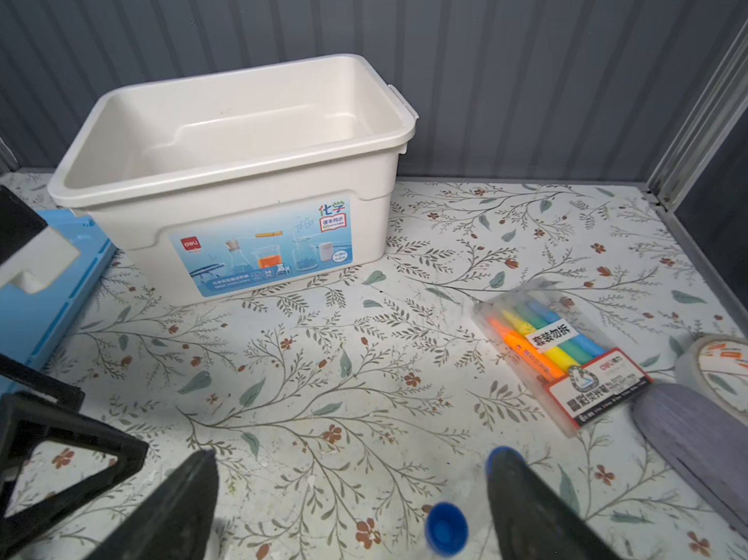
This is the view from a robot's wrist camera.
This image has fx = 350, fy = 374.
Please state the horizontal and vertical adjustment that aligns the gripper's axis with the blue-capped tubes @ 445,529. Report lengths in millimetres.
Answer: Right: 35mm, then down: 52mm.
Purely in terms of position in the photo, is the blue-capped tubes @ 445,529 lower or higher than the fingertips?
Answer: Lower.
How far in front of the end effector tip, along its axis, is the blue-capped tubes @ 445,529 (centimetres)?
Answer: 1.4cm.
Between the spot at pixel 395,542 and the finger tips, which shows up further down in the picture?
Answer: The spot at pixel 395,542.
